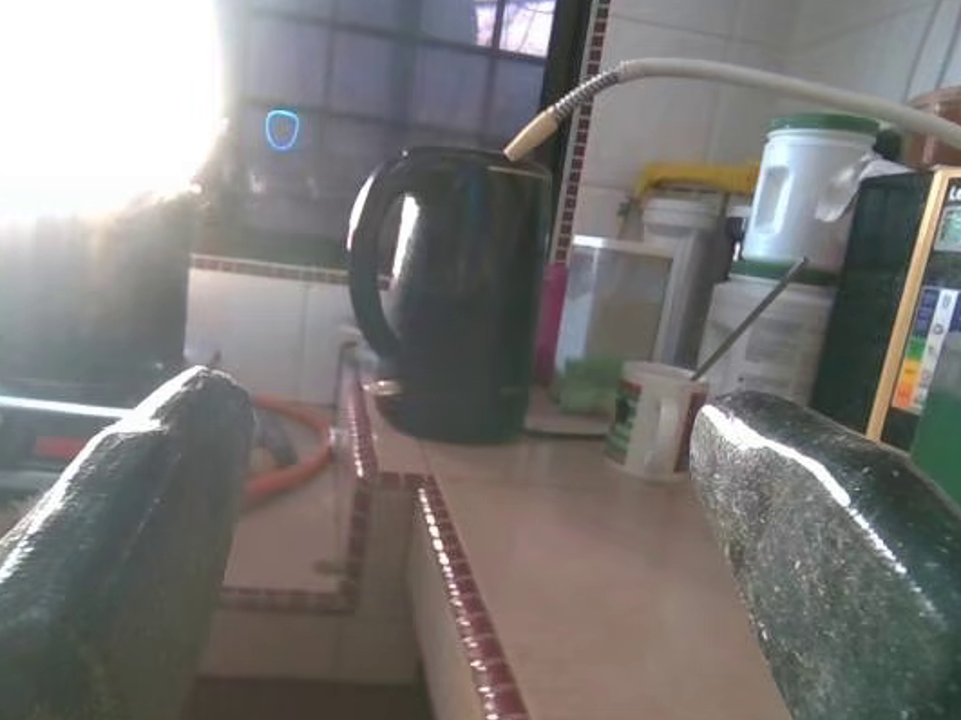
Determine the length of the black kettle. (in centimeters) Tell me briefly.
=> Maybe 25.5 centimeters.
More than 10 centimeters wide: is that true of the black kettle? Write 1 for yes and 0 for no.
=> 1
Can you tell how far the black kettle is from the camera? (in centimeters) Tell me briefly.
=> Roughly 63.4 centimeters.
